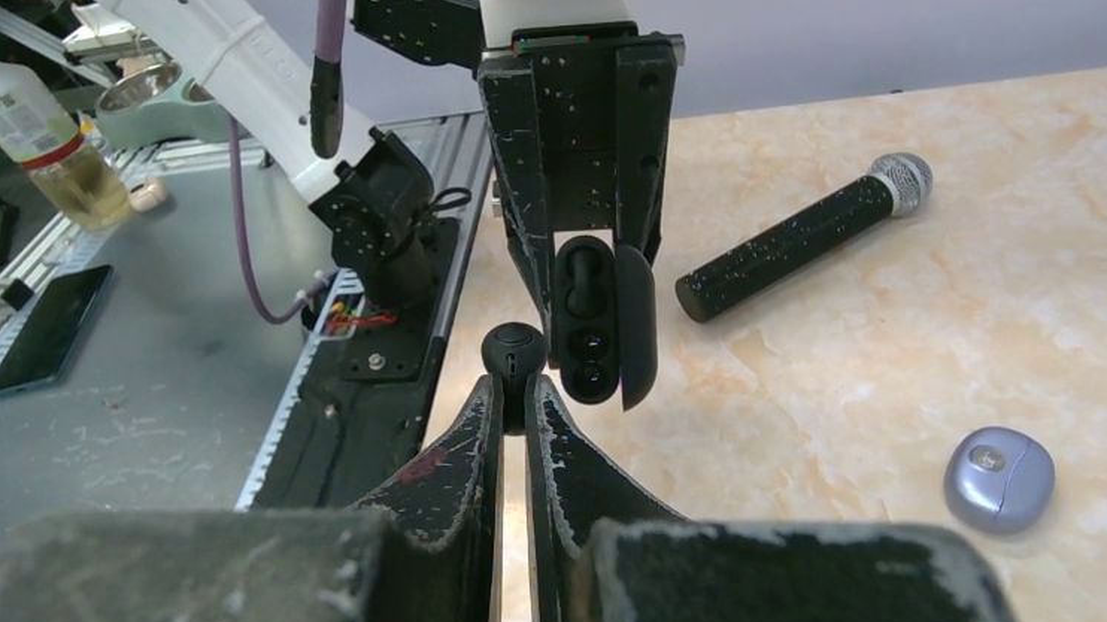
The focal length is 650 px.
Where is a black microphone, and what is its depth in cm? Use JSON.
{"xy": [885, 196], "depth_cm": 50.8}
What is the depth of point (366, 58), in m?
0.772
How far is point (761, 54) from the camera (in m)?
0.713
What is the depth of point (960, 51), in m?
0.687
